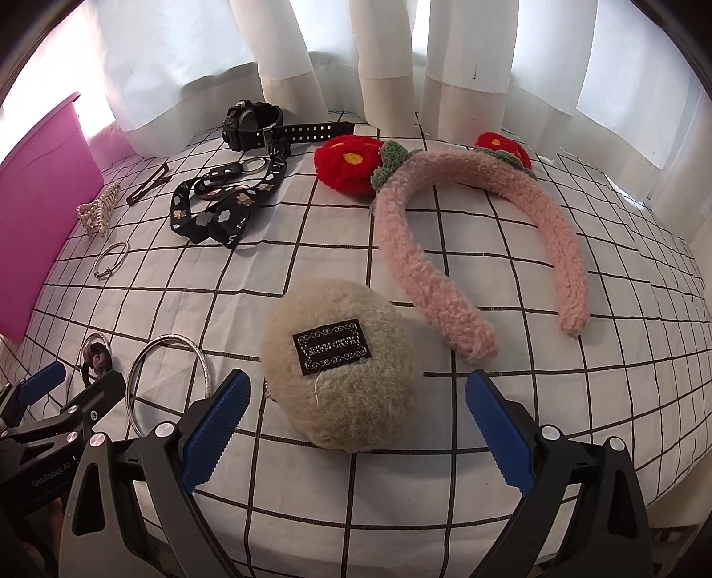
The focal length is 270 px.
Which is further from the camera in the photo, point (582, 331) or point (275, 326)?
point (582, 331)

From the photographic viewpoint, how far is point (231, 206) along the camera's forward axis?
159 millimetres

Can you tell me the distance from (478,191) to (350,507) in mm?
233

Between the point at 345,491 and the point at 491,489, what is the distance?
7.0 cm

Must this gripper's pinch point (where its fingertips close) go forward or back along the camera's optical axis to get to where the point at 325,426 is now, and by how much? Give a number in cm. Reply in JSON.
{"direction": "back", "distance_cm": 4.3}

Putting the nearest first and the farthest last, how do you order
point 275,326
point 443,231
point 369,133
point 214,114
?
1. point 275,326
2. point 443,231
3. point 369,133
4. point 214,114

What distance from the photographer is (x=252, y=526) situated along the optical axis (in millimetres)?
91

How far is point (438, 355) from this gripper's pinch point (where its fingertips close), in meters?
0.042

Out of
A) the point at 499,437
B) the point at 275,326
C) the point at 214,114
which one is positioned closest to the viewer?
the point at 499,437

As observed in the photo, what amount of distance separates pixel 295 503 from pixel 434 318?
0.112m

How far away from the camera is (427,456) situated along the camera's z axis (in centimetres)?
10.9

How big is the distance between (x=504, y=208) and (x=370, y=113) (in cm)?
16.6

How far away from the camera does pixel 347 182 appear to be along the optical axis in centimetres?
17.0

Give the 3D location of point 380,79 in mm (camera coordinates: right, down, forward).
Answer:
(21, -201, 184)

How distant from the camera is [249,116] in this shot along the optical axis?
221 millimetres

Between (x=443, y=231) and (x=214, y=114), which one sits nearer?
(x=443, y=231)

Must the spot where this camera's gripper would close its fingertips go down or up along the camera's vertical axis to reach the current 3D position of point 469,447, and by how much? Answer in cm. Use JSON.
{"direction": "down", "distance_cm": 3.2}

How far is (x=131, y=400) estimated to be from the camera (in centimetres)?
12.0

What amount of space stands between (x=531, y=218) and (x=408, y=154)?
11.2cm

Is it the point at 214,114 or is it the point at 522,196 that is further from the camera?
the point at 214,114

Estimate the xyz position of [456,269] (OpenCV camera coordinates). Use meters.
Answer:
(0.061, -0.021, 0.159)

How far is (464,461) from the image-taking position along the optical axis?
0.349ft

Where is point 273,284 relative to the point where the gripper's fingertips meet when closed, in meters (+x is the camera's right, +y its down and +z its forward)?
(-0.051, -0.048, 0.027)

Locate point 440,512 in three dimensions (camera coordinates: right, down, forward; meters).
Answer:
(0.038, 0.096, 0.094)

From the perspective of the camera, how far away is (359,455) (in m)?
0.111

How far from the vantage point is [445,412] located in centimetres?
11.9

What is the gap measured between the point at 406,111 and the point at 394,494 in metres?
0.299
